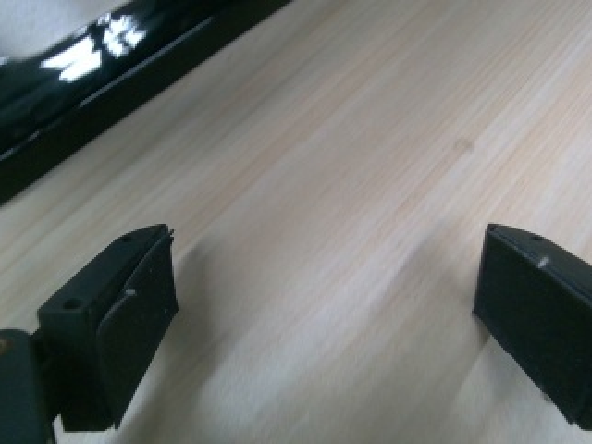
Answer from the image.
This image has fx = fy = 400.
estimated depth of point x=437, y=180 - 5 in
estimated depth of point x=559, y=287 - 3 in
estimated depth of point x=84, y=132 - 5 in
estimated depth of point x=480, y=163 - 5 in
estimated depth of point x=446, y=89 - 5 in
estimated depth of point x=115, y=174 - 5 in
